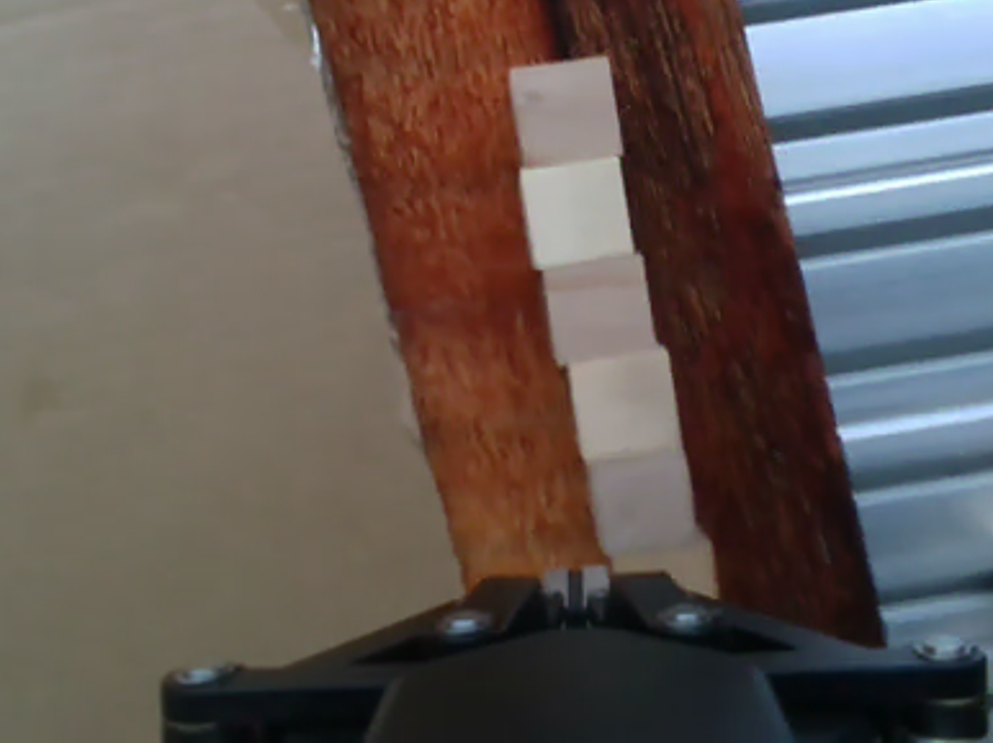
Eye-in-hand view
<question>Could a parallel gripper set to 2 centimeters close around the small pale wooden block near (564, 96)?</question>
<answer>No.</answer>
